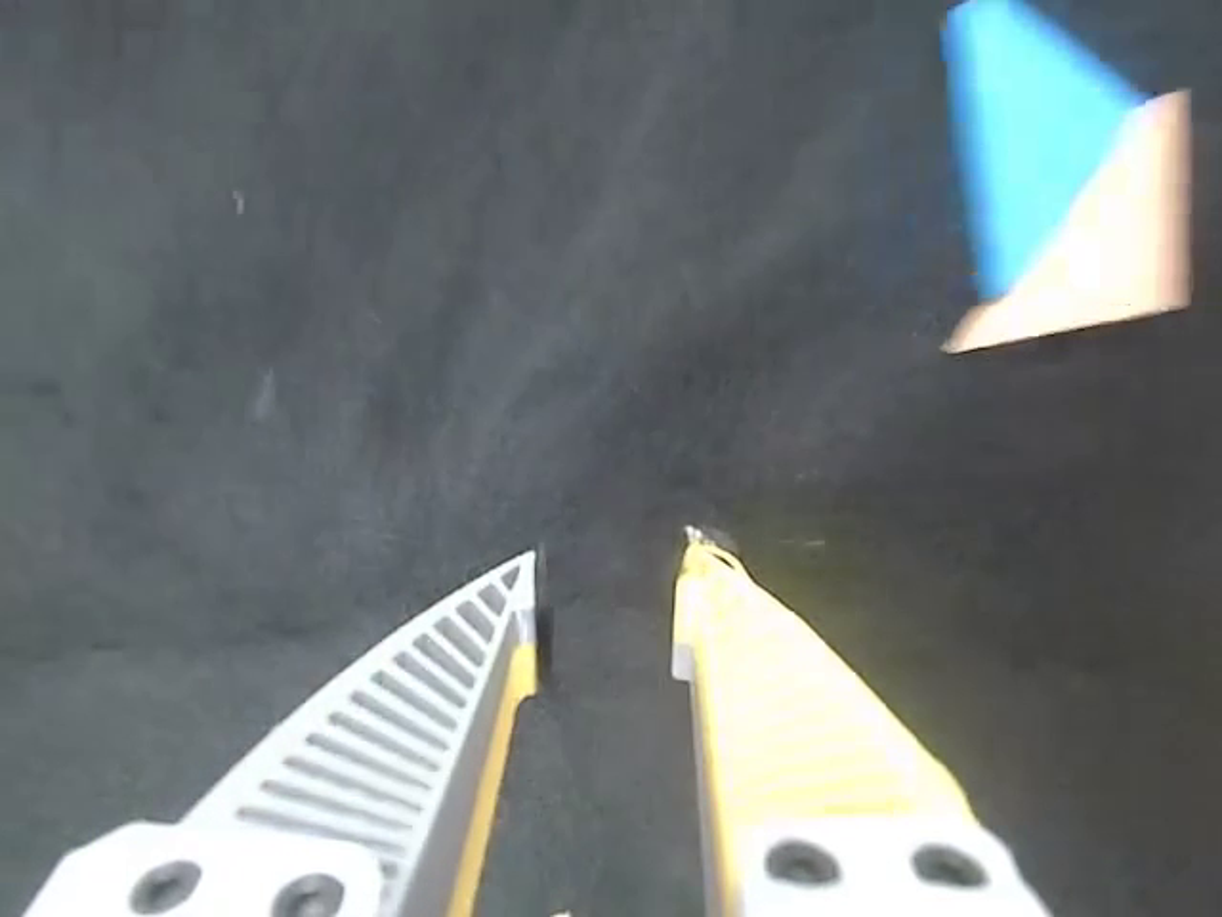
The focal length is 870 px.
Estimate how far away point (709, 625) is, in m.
0.109
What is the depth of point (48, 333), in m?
0.165
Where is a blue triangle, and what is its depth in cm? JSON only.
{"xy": [1032, 142], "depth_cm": 15.8}
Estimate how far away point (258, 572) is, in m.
0.175
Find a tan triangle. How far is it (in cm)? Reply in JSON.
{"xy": [1098, 266], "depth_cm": 16.2}
